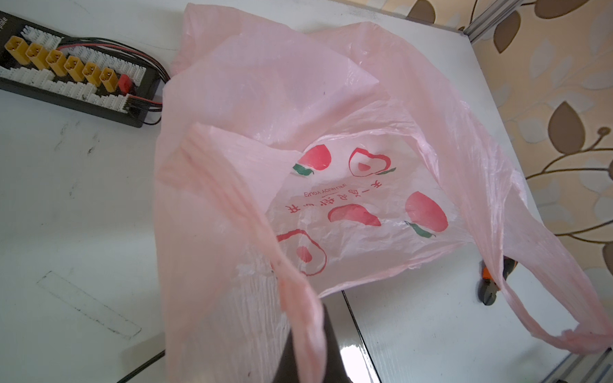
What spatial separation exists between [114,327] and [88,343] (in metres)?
0.019

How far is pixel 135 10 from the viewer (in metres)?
0.290

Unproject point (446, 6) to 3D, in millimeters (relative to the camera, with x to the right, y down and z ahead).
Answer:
(343, -422, 539)

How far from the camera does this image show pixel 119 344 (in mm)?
211

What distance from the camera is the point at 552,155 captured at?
528 mm

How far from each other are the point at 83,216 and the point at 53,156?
6.2cm

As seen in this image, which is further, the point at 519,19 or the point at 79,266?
the point at 519,19

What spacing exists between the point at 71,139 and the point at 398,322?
428 mm

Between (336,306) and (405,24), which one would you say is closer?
(336,306)

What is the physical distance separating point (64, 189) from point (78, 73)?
0.108 meters

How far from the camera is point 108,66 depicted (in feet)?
0.807

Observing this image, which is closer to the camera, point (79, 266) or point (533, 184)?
point (79, 266)

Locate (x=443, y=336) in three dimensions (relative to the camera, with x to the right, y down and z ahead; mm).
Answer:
(201, 198, 335)

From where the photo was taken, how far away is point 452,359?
1.088ft

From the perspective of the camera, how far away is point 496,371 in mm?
354

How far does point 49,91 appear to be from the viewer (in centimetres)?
22.6

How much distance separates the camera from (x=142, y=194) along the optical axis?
0.803ft
